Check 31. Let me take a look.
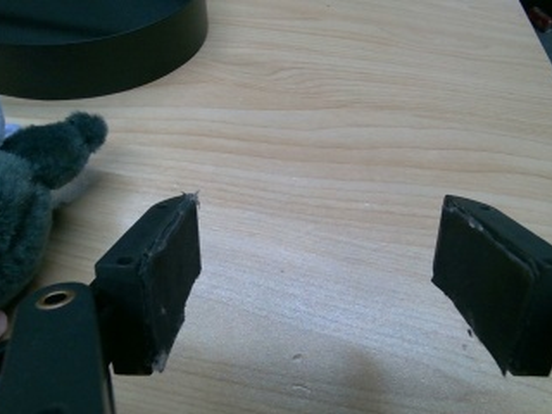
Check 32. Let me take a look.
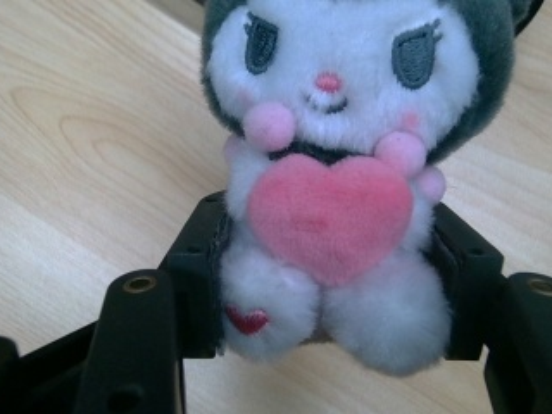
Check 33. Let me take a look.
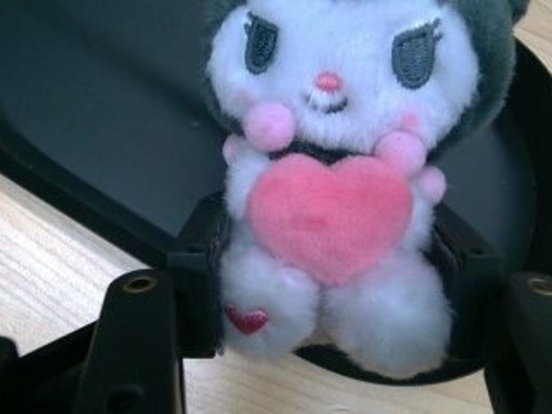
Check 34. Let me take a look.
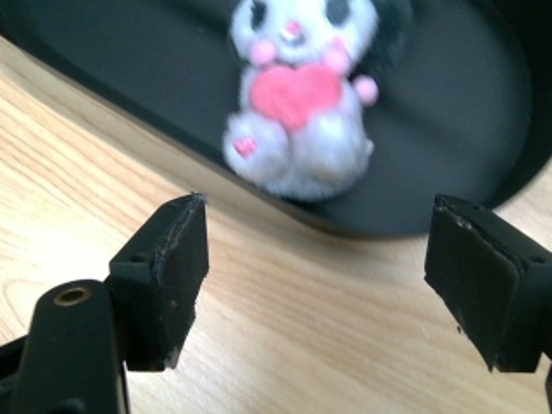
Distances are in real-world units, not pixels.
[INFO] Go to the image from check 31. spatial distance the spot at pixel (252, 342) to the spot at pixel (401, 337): 5.1 cm.
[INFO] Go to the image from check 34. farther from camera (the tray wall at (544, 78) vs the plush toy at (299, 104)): The tray wall.
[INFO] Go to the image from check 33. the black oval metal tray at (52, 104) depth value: 17.1 cm.
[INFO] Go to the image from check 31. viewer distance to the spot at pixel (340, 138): 18.7 cm.
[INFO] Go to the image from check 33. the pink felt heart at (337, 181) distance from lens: 6.3 cm.
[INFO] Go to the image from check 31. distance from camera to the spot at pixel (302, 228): 15.2 cm.
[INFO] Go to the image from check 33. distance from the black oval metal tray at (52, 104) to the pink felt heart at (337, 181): 16.0 cm.
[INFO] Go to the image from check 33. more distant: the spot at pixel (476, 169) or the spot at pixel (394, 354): The spot at pixel (476, 169).
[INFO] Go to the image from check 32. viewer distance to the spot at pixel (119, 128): 19.5 cm.
